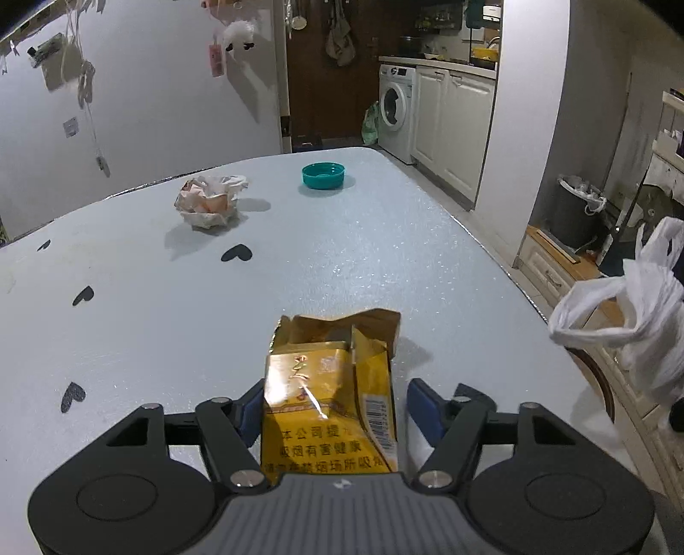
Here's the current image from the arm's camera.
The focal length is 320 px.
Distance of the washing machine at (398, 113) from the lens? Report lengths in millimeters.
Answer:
It's 2165 millimeters away.
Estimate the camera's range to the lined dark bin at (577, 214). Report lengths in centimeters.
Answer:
I'd say 103.3 centimeters.
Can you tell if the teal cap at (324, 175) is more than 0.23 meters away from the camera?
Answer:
yes
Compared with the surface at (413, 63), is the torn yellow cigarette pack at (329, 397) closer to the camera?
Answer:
yes
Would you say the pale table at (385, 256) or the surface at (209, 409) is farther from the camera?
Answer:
That would be the pale table at (385, 256).
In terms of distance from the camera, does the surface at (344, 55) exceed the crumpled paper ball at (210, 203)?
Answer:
yes
